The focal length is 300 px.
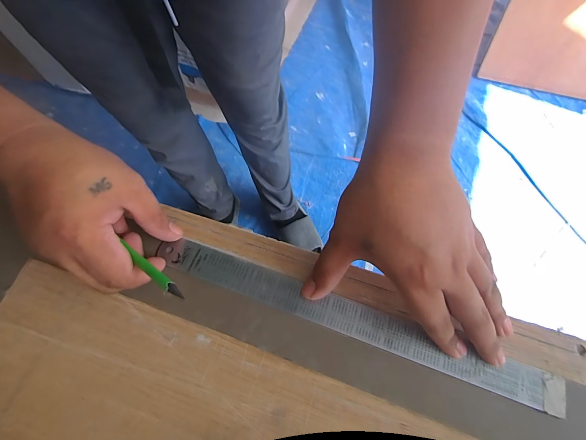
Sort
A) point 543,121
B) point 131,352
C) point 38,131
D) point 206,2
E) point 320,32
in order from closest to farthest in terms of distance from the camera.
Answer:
1. point 38,131
2. point 131,352
3. point 206,2
4. point 543,121
5. point 320,32

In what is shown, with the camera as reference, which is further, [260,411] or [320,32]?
[320,32]

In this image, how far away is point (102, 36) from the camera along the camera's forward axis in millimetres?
390

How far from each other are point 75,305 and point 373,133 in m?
0.275

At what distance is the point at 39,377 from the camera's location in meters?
0.230

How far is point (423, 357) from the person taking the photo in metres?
0.229

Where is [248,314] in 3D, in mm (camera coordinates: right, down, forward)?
(-37, 77, 245)

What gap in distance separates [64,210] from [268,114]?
450 millimetres

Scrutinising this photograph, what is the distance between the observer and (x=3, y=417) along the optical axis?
21.9 cm

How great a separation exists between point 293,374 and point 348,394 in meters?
0.043

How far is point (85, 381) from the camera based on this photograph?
228 millimetres

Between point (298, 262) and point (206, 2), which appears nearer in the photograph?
point (298, 262)

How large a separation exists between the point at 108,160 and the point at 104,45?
0.285 meters

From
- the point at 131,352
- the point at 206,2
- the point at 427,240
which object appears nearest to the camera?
the point at 427,240

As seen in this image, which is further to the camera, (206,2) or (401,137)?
(206,2)

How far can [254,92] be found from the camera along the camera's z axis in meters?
0.519

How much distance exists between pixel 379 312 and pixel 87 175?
0.238 m

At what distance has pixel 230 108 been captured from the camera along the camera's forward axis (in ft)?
1.941

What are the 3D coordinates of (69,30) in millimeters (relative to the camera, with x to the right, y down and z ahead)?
(-277, -235, 373)

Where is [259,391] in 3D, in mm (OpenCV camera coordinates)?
(-25, 128, 224)

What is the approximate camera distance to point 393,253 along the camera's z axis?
0.617 feet

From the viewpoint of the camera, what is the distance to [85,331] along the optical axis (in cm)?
24.3

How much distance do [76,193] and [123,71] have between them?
0.329 meters
